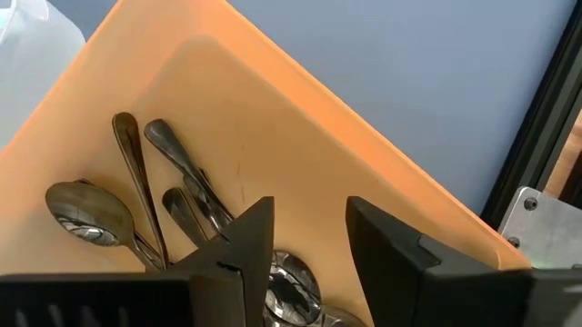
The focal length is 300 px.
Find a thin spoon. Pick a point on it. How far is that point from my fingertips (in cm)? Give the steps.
Where the fingertips would meet: pixel (319, 213), depth ~ 10.9 cm
Thin spoon: pixel (92, 213), depth ~ 18.1 cm
Forward = object depth - fingertip depth = 18.1 - 10.9 = 7.2 cm
Right of the fingertips ~ -13.4 cm
Down from the fingertips ~ 1.3 cm
Distance = sqrt(forward**2 + right**2 + down**2) = sqrt(7.2**2 + (-13.4)**2 + 1.3**2) = 15.3 cm
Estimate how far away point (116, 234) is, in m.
0.189
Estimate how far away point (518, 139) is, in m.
0.215
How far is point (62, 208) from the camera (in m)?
0.176
